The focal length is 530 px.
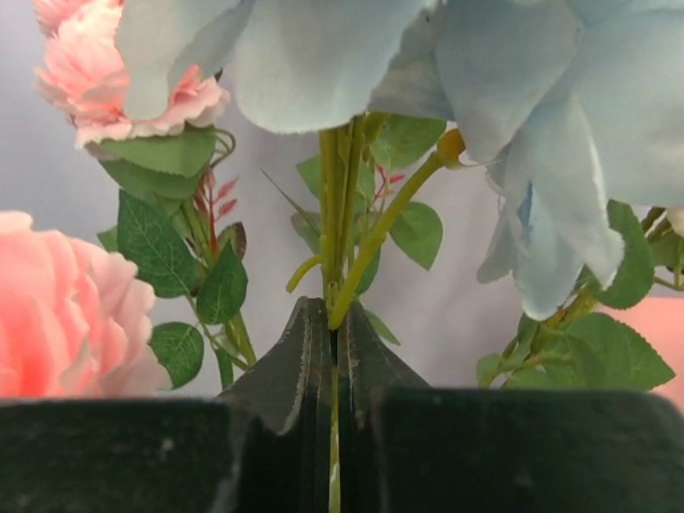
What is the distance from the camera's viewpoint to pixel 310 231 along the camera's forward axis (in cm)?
29.2

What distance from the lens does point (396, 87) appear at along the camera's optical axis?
0.307 ft

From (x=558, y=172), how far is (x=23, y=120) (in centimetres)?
43.5

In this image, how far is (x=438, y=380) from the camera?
49.5 cm

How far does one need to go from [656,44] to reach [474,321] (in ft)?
1.28

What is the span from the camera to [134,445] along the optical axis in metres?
0.03

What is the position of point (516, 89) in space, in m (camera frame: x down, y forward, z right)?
(-0.026, 0.082, 0.028)

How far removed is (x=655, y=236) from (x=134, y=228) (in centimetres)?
20.3

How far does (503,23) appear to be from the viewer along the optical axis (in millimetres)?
80

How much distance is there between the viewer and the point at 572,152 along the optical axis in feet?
0.27

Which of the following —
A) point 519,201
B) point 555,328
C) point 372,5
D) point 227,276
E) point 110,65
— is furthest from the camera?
point 227,276

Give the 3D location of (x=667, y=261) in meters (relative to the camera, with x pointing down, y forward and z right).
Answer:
(0.002, 0.176, 0.111)

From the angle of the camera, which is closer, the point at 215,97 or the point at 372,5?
the point at 372,5

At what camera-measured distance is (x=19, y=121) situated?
40.4cm

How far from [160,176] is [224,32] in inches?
5.74

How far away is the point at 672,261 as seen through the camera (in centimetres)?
17.6

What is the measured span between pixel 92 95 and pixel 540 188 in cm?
17.1

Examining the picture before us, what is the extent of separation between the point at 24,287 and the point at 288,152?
0.30 meters

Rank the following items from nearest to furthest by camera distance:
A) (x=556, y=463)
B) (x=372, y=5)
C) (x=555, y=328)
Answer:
(x=556, y=463)
(x=372, y=5)
(x=555, y=328)

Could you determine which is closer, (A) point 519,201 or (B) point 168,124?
(A) point 519,201

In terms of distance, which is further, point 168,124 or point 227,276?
point 227,276

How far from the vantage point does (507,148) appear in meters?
0.09

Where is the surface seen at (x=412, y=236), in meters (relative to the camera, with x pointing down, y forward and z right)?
(-0.011, 0.290, 0.039)
